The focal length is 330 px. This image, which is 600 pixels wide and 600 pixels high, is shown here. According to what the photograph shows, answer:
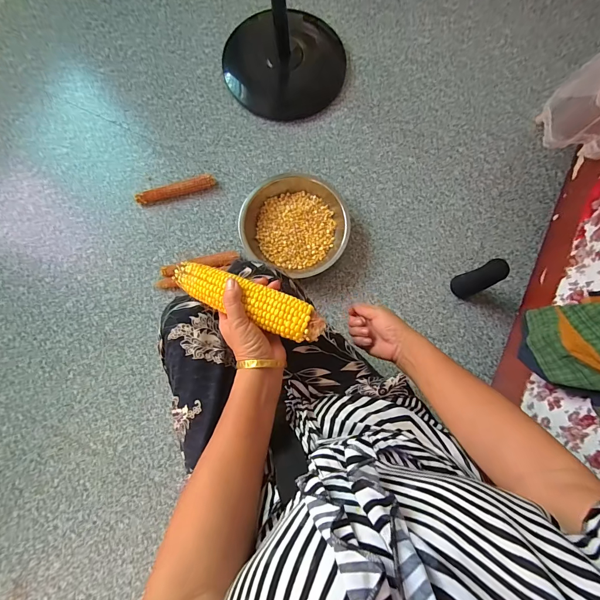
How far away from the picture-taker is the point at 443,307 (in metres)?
0.899

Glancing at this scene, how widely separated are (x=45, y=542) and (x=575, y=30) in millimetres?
2085

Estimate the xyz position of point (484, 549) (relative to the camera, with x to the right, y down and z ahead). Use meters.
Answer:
(0.102, 0.137, 0.181)

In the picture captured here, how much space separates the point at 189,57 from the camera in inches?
40.58

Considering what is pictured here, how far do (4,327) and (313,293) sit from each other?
0.824m

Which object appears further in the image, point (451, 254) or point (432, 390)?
point (451, 254)

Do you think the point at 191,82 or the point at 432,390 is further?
the point at 191,82

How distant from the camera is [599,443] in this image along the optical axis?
0.444m

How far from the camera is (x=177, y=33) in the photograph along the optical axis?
104.6 cm

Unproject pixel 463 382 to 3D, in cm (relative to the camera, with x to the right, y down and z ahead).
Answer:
(19.5, 9.8, 39.2)

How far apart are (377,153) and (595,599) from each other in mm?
1003

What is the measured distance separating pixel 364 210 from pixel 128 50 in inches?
35.28

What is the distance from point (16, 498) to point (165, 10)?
57.09 inches

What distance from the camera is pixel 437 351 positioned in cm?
43.3

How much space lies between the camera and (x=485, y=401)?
1.211 feet

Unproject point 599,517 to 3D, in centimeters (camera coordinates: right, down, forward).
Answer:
(21.4, 15.5, 23.6)

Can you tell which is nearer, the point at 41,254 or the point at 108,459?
the point at 108,459

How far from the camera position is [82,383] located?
2.787 feet

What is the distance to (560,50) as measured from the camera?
105.3cm

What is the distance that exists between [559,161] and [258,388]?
114.9cm

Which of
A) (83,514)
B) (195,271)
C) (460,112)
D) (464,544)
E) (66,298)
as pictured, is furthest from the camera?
(460,112)

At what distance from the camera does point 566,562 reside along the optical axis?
175mm

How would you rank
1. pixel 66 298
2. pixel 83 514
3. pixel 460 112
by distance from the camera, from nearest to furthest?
1. pixel 83 514
2. pixel 66 298
3. pixel 460 112
